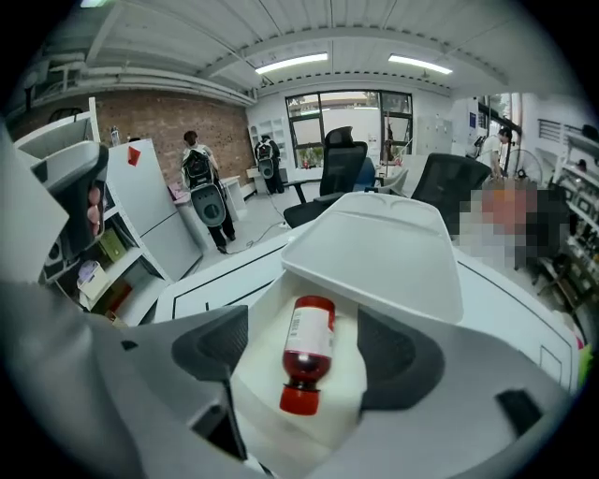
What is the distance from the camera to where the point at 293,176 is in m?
3.77

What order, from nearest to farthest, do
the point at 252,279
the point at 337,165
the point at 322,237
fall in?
the point at 322,237
the point at 252,279
the point at 337,165

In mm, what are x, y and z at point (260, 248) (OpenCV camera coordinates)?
(-92, 26, 320)

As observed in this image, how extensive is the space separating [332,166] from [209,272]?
1.23 meters

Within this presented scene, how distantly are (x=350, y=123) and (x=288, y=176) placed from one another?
2156mm

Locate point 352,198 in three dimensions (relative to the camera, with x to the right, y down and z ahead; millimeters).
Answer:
(108, -80, 278)

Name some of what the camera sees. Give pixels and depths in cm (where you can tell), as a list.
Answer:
- open white box (251, 389)
- small red bottle (306, 360): 8.9 cm

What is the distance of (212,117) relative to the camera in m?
2.08

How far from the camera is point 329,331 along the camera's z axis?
0.370ft

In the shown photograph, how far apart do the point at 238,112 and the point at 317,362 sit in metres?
4.49

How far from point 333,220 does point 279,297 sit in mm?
138

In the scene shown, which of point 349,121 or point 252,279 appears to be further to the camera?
point 349,121

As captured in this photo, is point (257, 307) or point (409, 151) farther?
point (409, 151)

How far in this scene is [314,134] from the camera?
131.35 inches

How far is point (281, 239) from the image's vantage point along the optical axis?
34.2cm

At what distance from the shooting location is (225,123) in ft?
7.97

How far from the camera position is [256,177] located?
3.63 m

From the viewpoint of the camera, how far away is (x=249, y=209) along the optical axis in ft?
9.46
